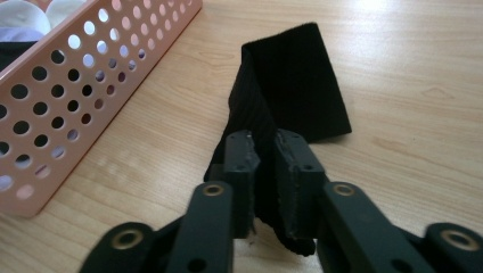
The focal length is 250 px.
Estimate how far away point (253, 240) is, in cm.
15.0
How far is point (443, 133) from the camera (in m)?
0.173
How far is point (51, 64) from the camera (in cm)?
15.0
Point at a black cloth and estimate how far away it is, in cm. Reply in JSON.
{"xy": [286, 97], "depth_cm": 17.9}
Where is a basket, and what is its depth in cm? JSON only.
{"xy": [71, 82], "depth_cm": 16.6}
